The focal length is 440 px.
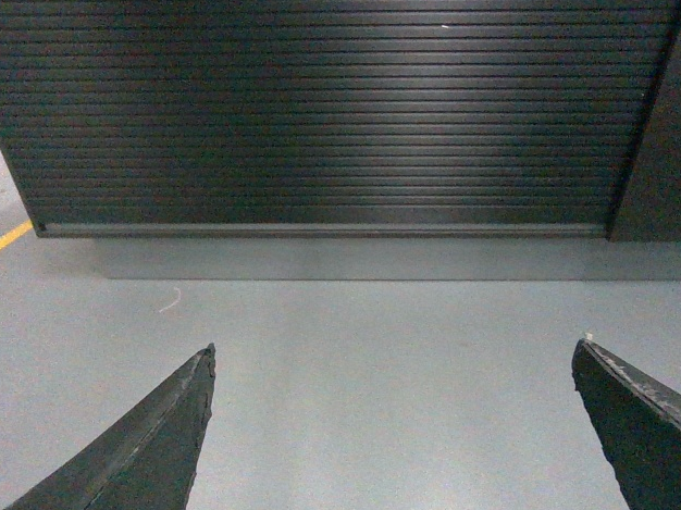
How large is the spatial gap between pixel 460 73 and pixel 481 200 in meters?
0.269

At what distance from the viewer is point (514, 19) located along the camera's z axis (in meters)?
0.771

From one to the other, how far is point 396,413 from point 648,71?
0.782 meters

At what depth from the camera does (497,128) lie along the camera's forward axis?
86.4cm

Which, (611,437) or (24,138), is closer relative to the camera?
(611,437)

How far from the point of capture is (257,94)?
86.2 centimetres

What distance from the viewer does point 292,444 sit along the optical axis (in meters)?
0.727

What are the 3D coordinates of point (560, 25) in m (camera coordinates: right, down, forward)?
(0.393, -0.411, 0.772)

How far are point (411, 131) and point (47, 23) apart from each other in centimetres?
70.9

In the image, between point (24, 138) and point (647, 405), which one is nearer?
point (647, 405)

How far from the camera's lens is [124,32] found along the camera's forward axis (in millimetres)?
815

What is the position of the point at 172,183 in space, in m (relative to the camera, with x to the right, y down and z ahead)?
(-0.375, -0.161, 0.986)

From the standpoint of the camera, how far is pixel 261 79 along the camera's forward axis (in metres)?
0.850

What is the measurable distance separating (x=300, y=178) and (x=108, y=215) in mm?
477

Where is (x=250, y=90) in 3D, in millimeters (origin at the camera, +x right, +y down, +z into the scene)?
(-175, -322, 862)

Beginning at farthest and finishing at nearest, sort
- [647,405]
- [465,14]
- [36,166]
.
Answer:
[36,166] > [465,14] > [647,405]

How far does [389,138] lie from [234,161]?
1.095ft

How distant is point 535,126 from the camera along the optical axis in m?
0.855

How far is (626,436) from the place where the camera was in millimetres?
79

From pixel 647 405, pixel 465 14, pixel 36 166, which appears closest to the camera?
pixel 647 405

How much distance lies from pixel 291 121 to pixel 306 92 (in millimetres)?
64

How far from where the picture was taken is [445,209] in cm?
96.1
